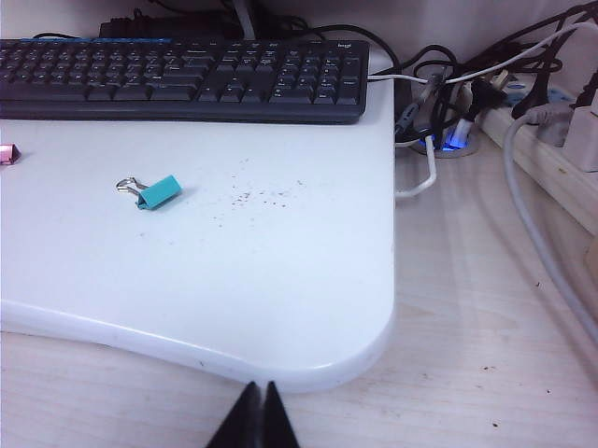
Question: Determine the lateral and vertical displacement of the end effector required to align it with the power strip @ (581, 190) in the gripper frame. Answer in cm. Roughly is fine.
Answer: right 22 cm, down 7 cm

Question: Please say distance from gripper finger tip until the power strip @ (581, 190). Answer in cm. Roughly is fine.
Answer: 34 cm

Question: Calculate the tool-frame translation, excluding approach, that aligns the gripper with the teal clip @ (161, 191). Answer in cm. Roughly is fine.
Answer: left 9 cm, down 4 cm

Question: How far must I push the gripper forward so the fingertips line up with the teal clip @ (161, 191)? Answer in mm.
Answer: 180 mm

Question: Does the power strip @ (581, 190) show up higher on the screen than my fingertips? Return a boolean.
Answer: true

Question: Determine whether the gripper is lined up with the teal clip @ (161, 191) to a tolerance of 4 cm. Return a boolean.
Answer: false

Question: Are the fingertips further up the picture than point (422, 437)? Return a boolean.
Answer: true

